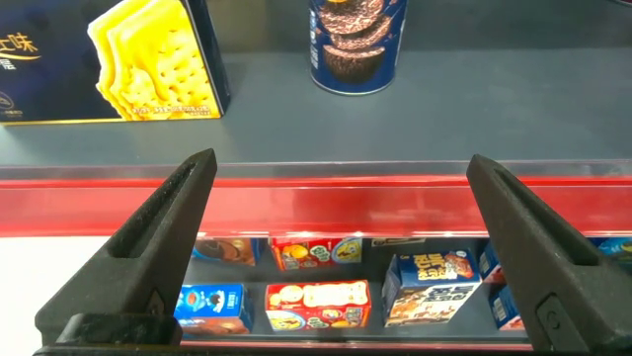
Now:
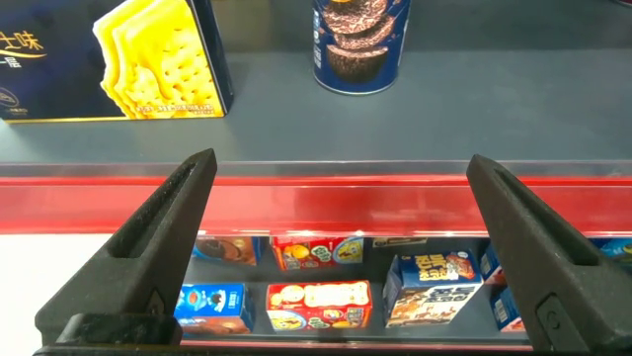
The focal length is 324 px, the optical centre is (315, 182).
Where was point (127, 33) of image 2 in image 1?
[122, 34]
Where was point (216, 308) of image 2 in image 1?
[215, 308]
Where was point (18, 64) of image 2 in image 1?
[12, 66]
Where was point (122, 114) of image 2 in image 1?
[118, 115]
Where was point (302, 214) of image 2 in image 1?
[301, 215]
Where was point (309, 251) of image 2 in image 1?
[308, 251]
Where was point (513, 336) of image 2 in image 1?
[513, 334]
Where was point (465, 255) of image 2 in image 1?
[464, 254]
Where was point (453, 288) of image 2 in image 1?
[452, 287]
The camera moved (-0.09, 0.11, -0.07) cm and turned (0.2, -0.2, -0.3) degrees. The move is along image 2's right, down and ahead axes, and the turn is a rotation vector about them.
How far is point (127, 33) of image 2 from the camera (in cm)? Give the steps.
Match in image 1: (122, 34)
Lens distortion: small
Without the rotation = (122, 34) rotated by (-0.2, 0.2, 0.3) degrees = (125, 35)
Disparity in x = 125 - 127 = -2 px, too small to triangulate
Depth by eye ≈ 17.2 cm
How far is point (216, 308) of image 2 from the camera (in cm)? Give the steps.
Match in image 1: (215, 308)
Lens distortion: small
Without the rotation = (215, 308) rotated by (-0.2, 0.2, 0.3) degrees = (215, 309)
Disparity in x = 215 - 216 = -1 px, too small to triangulate
Depth by eye ≈ 44.2 cm
